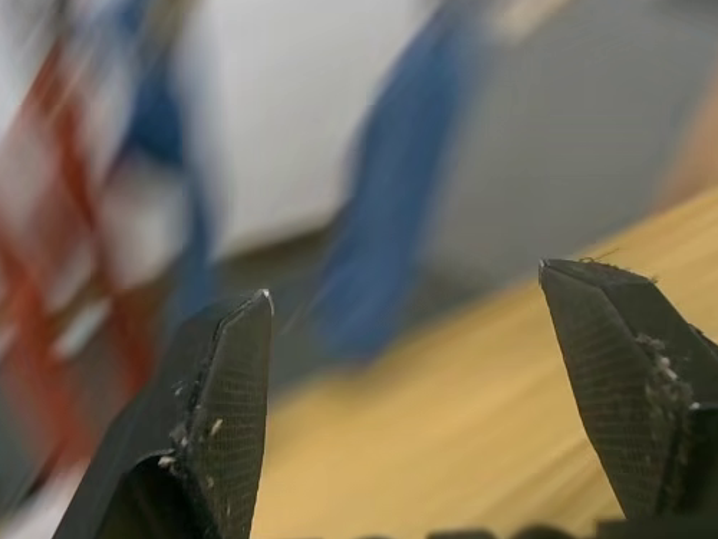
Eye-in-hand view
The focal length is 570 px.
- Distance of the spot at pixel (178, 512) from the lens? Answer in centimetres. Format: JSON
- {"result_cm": 6.4}
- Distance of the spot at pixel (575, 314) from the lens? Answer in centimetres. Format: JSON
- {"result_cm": 9.0}
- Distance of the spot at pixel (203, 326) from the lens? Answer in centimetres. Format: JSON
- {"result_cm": 8.1}
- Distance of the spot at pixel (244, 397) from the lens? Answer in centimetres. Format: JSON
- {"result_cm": 8.3}
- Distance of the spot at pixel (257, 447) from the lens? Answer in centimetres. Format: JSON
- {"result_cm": 8.8}
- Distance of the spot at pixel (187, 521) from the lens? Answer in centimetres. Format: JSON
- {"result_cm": 6.5}
